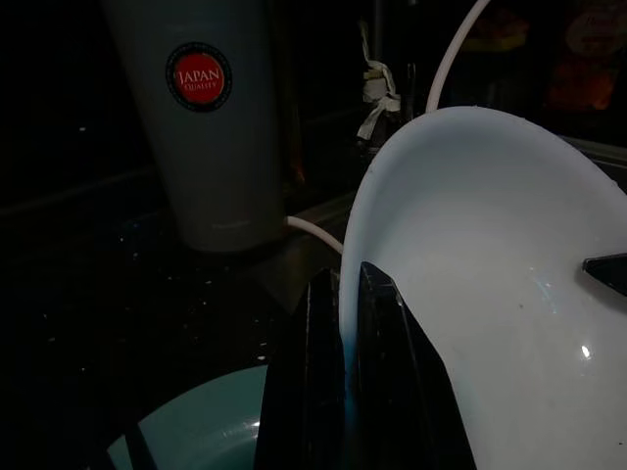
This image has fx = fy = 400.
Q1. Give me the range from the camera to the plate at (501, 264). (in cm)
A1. around 15 centimetres

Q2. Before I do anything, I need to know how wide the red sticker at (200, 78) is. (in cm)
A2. around 5 centimetres

